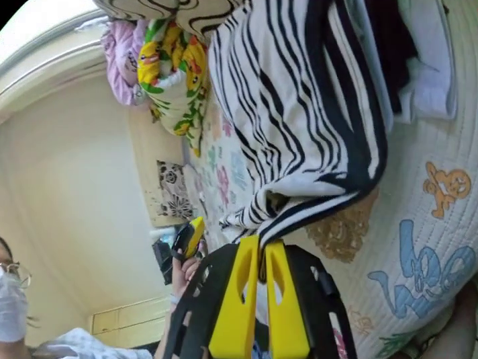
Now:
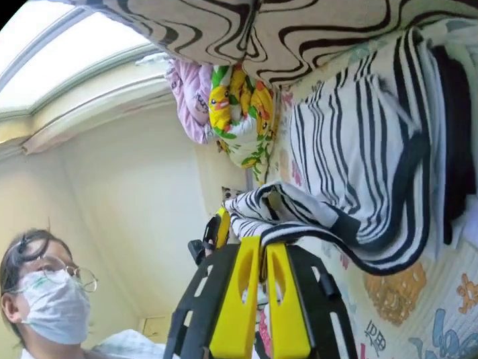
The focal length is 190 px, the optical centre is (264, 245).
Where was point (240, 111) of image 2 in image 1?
[171, 66]
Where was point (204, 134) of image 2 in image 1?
[132, 95]
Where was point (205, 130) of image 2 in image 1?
[134, 91]
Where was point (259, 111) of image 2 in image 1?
[190, 65]
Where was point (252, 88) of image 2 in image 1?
[185, 43]
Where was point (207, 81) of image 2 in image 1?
[140, 39]
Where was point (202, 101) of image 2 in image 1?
[132, 58]
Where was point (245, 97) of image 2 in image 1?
[177, 53]
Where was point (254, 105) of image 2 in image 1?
[185, 60]
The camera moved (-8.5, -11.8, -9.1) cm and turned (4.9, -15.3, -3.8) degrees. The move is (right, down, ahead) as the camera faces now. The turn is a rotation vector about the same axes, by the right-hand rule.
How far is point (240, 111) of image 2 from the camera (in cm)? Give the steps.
In image 1: (171, 66)
Lens distortion: too large to triangulate
Depth ≈ 86.0 cm
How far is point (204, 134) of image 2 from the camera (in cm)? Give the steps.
In image 1: (132, 95)
Lens distortion: too large to triangulate
Depth ≈ 102.1 cm
